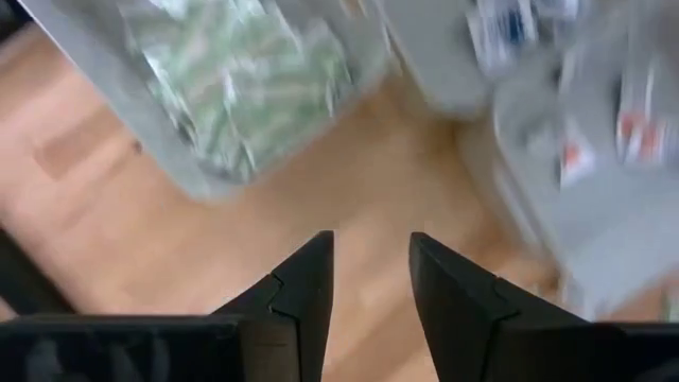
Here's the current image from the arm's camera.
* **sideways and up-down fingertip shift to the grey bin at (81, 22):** Left 170 mm, then up 83 mm
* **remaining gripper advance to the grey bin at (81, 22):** 134 mm
